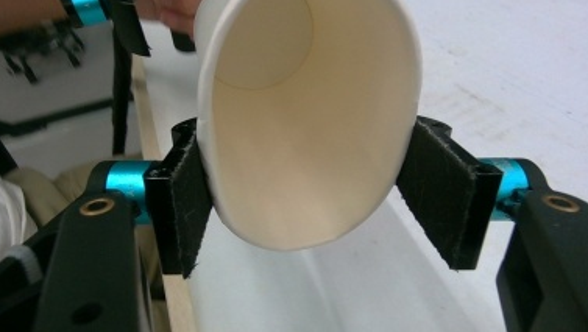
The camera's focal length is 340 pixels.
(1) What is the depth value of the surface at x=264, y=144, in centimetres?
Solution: 14.3
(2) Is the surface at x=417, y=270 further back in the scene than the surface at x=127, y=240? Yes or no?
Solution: yes
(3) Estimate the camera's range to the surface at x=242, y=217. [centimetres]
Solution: 10.1
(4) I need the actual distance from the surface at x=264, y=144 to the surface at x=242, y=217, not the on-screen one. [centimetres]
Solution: 4.9
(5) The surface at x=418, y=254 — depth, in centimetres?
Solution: 20.0
